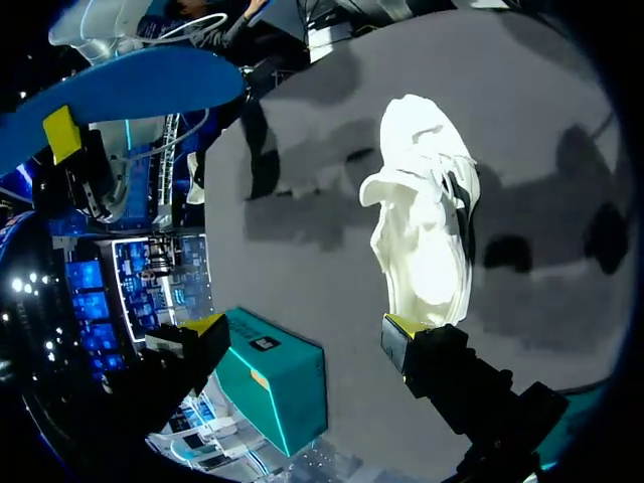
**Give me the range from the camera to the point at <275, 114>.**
about 0.44 meters

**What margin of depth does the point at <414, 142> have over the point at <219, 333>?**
about 0.10 meters

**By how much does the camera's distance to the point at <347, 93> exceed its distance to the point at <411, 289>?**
about 0.11 meters

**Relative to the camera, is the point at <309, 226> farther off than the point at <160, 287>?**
no

